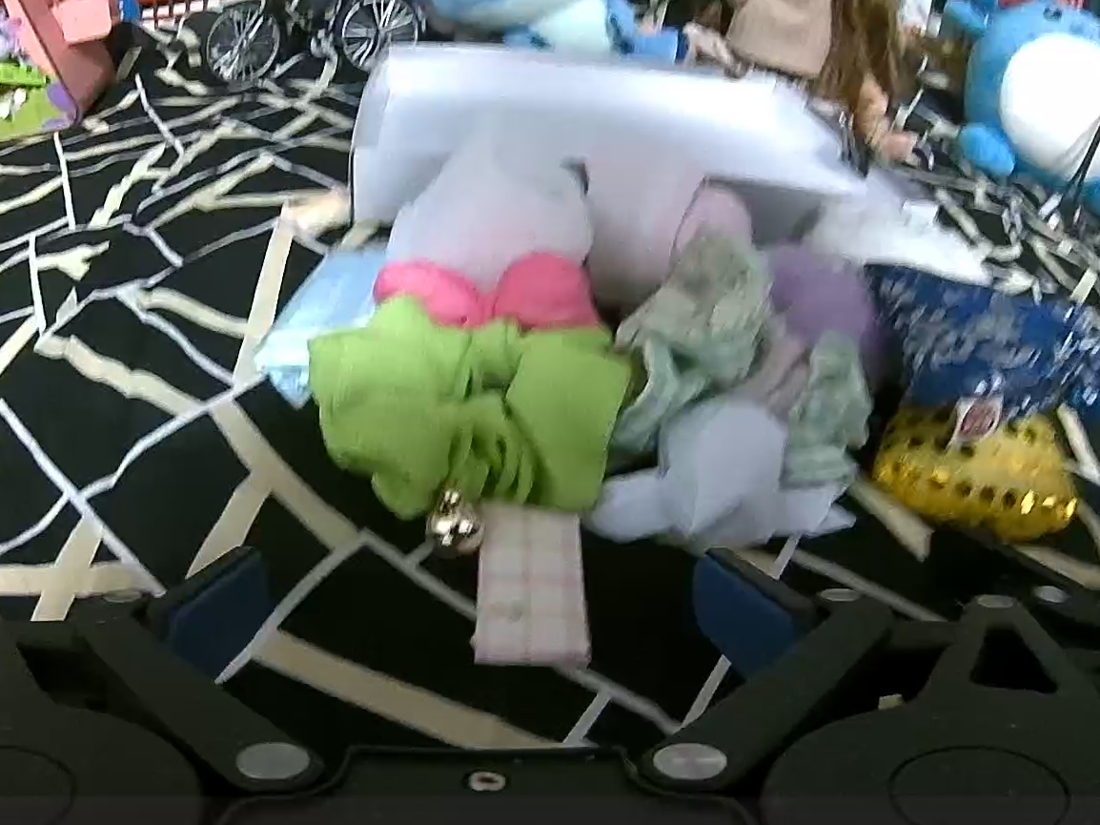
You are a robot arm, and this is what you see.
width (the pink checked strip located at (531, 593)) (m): 0.025
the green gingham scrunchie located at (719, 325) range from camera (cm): 18.5
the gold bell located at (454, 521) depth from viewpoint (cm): 16.9
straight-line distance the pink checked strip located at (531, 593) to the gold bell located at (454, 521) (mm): 25
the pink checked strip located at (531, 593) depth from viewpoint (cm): 16.2
